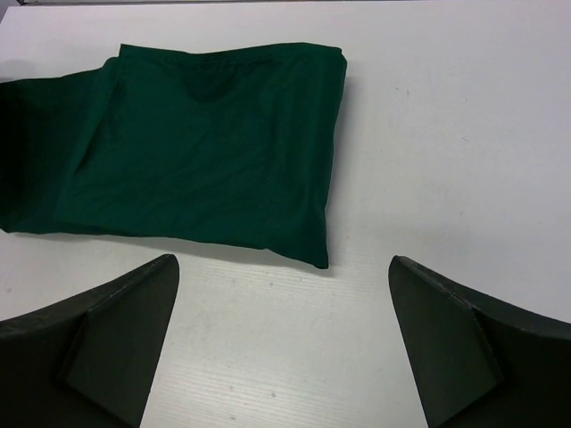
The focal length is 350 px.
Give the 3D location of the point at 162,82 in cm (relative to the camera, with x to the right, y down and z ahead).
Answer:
(-18.3, -19.8, 53.0)

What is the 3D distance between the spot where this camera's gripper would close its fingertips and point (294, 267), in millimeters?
315

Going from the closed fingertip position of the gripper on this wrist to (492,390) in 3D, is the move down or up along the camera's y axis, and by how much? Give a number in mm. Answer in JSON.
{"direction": "down", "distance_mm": 18}

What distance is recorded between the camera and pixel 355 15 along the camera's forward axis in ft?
1.852

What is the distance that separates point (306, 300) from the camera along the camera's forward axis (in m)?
0.444

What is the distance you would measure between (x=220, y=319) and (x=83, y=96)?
1.386ft

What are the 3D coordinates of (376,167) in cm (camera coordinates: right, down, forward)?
(12.6, -6.2, 47.9)

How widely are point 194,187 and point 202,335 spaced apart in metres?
0.194

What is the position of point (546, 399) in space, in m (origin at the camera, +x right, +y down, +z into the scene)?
(0.045, 0.032, 0.060)

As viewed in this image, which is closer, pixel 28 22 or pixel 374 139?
pixel 374 139

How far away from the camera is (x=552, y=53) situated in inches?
18.89

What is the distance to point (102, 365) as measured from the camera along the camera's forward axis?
0.090 metres

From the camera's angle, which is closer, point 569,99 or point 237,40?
point 569,99

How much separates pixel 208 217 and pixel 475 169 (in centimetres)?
34.8

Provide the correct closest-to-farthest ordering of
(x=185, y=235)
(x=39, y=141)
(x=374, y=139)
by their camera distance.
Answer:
(x=185, y=235)
(x=374, y=139)
(x=39, y=141)

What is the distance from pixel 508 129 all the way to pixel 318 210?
0.279 meters

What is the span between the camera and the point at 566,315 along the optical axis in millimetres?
385

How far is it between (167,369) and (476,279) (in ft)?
1.318

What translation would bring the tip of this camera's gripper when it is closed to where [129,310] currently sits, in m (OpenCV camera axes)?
(-0.043, 0.011, -0.045)

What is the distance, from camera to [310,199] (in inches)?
16.40

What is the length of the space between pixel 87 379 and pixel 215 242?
332 millimetres

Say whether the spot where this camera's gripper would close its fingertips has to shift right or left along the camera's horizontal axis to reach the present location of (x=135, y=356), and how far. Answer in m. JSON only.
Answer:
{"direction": "left", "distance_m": 0.043}

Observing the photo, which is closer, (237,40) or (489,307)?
(489,307)

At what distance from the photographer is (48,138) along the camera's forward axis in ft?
1.858

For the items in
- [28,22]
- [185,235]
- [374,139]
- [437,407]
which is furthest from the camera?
[28,22]

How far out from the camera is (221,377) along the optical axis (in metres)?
0.436

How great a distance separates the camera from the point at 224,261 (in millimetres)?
481
